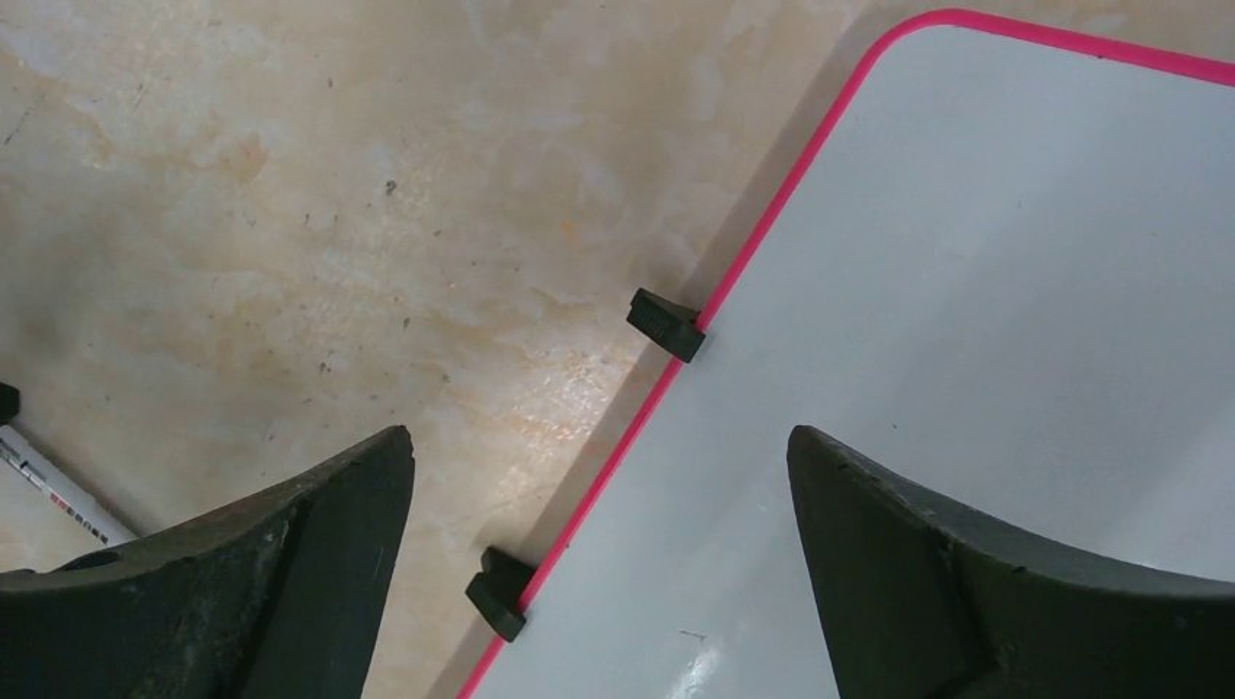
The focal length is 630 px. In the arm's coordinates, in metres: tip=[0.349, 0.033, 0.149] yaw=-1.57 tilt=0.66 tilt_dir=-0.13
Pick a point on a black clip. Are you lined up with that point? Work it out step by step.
Black clip: at (661, 319)
Spot straight below the gripper: (576, 337)
Error right in the picture ≈ 0.031 m
Error up in the picture ≈ 0.013 m
Picture right, in the arm's axes = (cos(yaw), sin(yaw)) = (cos(-1.57), sin(-1.57)) = (0.001, -1.000)
Picture up, in the arm's axes = (-sin(yaw), cos(yaw)) = (1.000, 0.001)
Move = error right * picture right + error up * picture up = 0.031 * (0.001, -1.000) + 0.013 * (1.000, 0.001) = (0.013, -0.031) m
New position = tip + move = (0.349, 0.033) + (0.013, -0.031) = (0.362, 0.002) m
Distance to move = sqrt(0.013^2 + (-0.031)^2) = 0.034 m
Lined up (within 0.02 m)? 0.034 >= 0.02, so no
